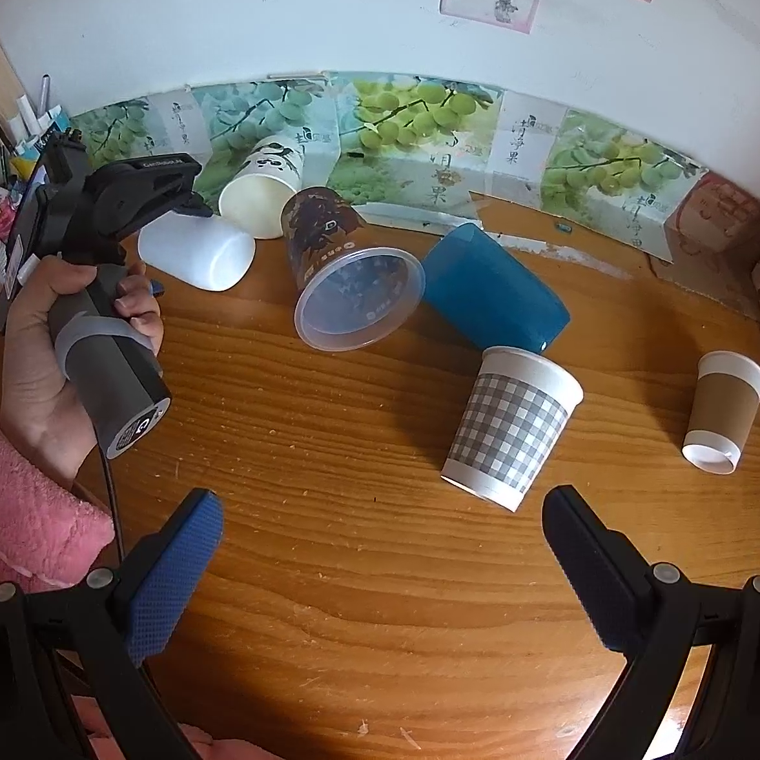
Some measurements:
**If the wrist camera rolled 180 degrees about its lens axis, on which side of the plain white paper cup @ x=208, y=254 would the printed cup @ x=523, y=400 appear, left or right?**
Left

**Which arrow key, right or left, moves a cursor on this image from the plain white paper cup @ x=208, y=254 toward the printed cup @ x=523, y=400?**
Right

